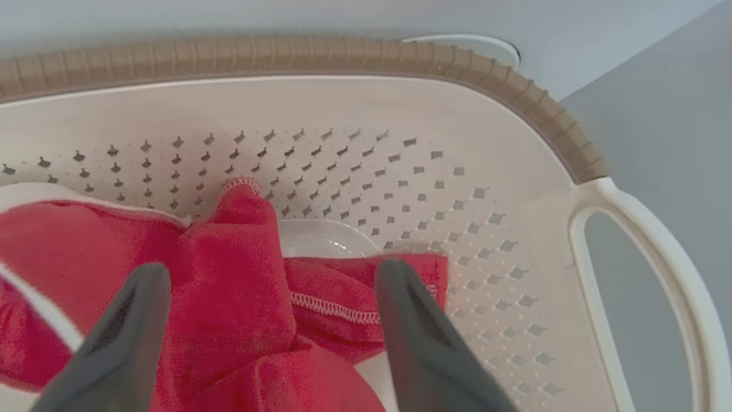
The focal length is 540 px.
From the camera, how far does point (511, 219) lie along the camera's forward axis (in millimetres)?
213

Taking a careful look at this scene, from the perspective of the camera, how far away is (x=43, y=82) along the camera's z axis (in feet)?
0.526

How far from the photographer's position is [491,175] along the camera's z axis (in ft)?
0.690

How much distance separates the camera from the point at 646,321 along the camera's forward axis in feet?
1.364

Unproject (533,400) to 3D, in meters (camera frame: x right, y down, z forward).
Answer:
(0.062, 0.074, 0.220)

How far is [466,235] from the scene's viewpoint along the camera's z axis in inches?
9.15

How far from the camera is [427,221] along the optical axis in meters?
0.244

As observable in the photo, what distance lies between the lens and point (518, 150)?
0.196 metres

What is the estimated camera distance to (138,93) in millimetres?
169

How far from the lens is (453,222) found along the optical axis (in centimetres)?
23.4
